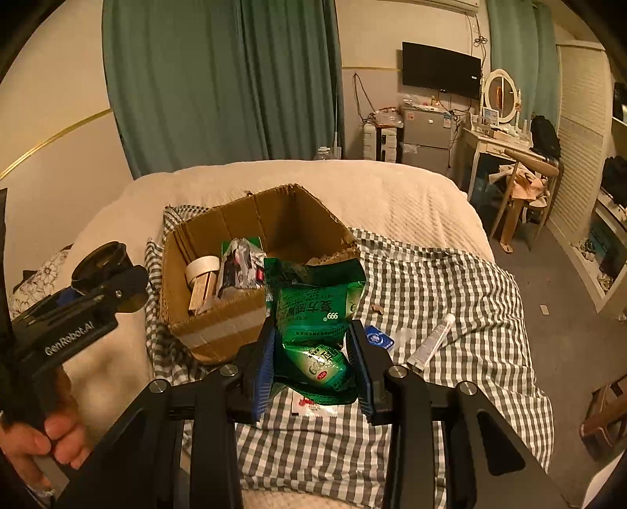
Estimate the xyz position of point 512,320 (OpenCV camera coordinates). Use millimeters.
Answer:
(372, 108, 327)

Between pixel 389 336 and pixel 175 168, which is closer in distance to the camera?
pixel 389 336

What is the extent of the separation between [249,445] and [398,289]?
0.372m

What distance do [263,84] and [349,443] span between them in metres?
2.665

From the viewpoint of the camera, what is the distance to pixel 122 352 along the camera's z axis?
29.4 centimetres

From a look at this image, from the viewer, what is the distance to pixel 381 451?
0.787 feet

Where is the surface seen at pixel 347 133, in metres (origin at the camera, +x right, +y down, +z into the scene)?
(0.329, -1.254, 2.093)

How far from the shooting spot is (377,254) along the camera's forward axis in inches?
19.62

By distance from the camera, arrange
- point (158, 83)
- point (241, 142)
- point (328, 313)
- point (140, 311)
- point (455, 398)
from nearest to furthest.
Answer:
point (455, 398) → point (328, 313) → point (140, 311) → point (158, 83) → point (241, 142)

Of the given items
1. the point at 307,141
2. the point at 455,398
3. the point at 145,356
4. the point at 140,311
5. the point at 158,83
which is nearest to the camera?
the point at 455,398

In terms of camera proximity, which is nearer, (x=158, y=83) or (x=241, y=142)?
(x=158, y=83)

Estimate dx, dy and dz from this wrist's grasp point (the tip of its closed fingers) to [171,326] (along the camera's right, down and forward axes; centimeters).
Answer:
(-16.9, 3.9, 11.6)

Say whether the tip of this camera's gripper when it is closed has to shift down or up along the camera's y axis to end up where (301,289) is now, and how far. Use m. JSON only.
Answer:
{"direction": "up", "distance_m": 0.024}

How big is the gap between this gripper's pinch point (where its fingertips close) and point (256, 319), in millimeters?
188

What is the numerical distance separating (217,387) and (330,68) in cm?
246.4

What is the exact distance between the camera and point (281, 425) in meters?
0.269

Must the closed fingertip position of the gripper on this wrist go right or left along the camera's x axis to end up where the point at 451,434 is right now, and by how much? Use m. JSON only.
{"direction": "right", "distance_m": 0.040}

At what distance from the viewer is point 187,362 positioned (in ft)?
1.109

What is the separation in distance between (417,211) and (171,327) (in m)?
0.549

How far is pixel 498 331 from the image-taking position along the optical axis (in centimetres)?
32.0

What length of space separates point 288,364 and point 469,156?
7.326 feet

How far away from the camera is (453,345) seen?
0.333m

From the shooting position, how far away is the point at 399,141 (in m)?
1.698

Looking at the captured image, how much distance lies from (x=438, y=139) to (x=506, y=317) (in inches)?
69.05

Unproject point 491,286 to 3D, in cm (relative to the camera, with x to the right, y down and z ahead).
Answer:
(34.2, 4.6, 37.1)

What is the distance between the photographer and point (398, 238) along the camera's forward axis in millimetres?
517

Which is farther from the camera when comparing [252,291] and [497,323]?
[497,323]
